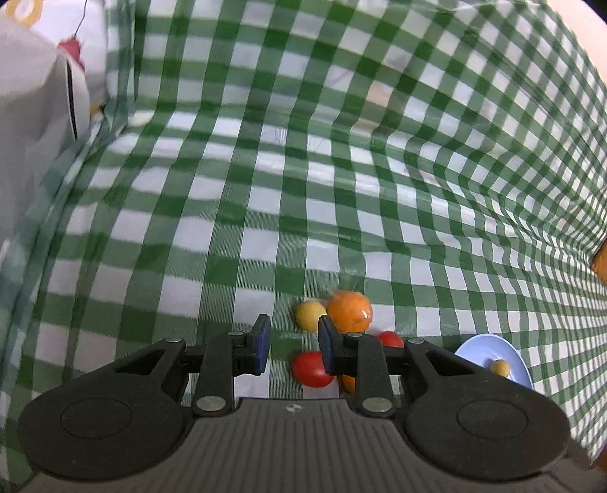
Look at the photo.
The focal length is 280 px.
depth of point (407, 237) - 12.7 in
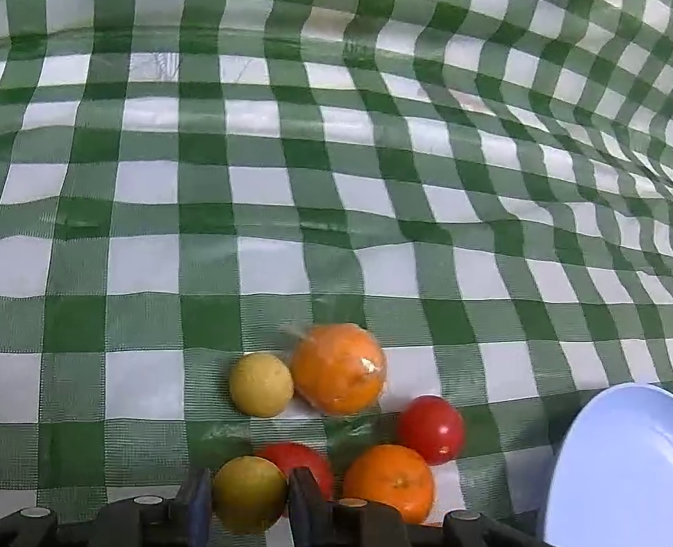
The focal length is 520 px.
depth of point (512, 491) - 8.8 in
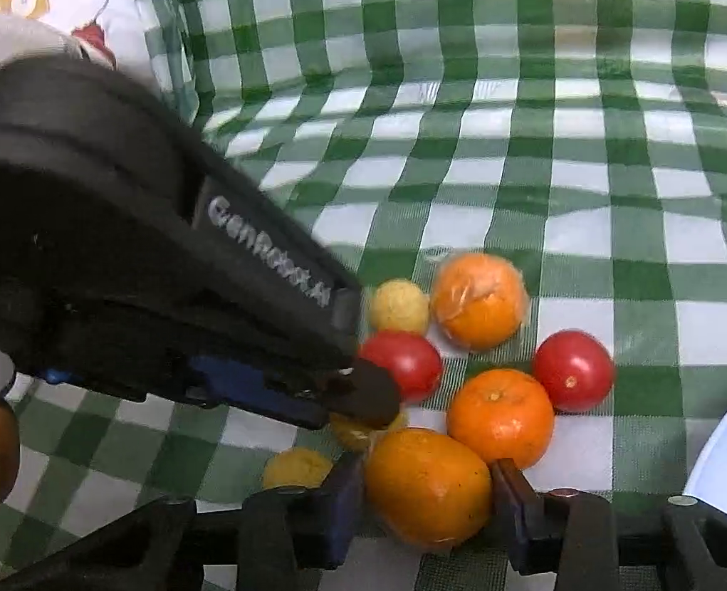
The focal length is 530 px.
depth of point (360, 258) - 10.5 in
